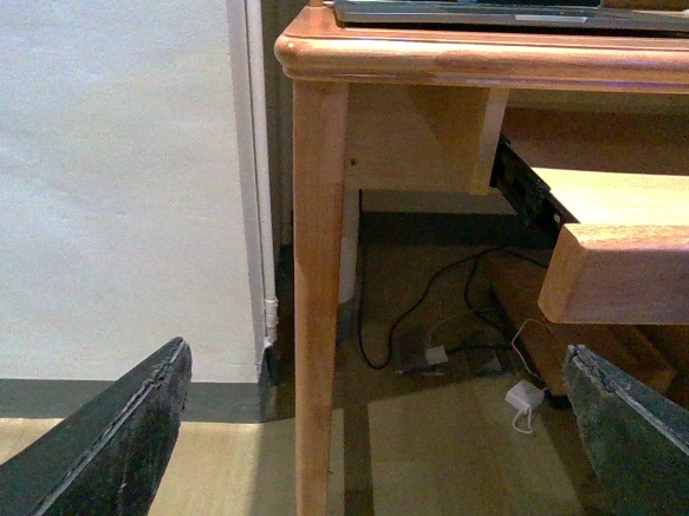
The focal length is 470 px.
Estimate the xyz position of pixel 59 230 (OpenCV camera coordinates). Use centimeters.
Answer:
(-43.4, -4.2, 70.6)

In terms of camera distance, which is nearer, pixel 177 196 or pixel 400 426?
pixel 177 196

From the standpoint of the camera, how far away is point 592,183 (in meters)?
0.31

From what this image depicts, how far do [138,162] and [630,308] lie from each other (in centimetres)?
62.8

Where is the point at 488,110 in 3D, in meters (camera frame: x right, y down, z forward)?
(0.100, -0.103, 0.330)

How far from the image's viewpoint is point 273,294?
845mm

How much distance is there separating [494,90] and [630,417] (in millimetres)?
283

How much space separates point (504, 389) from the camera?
3.247 ft

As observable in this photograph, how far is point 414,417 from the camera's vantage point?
3.041ft

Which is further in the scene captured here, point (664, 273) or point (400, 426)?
point (400, 426)

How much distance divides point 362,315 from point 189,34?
0.77 meters

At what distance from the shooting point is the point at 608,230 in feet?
0.74

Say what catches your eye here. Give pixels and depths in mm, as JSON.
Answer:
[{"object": "white adapter", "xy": [519, 398], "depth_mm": 949}, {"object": "white wall", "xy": [99, 171], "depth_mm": 663}, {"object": "desk leg", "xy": [318, 314], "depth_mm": 430}]

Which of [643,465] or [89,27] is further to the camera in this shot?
[89,27]

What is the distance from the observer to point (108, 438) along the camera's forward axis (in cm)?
6.9

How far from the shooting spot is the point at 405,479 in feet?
2.70

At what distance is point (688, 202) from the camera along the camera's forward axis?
0.984 ft

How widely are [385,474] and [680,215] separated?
0.69 m
